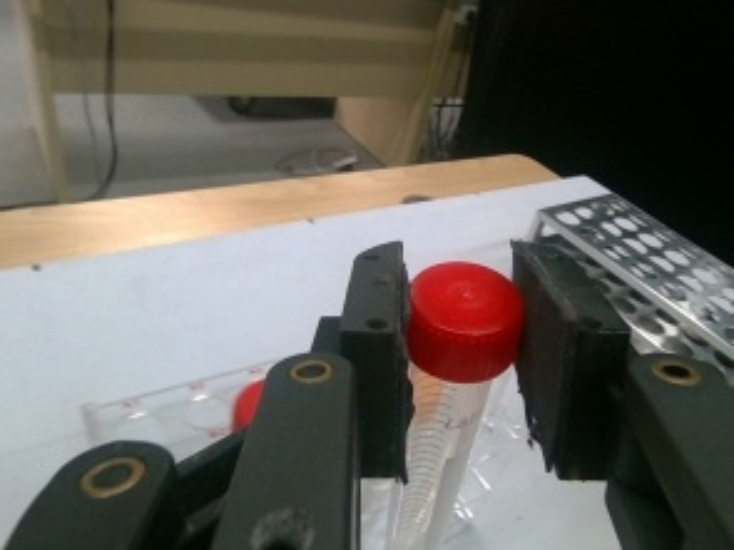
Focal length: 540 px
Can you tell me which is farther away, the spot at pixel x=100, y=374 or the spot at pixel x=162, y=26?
the spot at pixel x=162, y=26
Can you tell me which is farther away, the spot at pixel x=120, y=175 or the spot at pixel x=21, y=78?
the spot at pixel x=21, y=78
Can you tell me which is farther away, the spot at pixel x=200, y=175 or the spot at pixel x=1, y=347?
the spot at pixel x=200, y=175
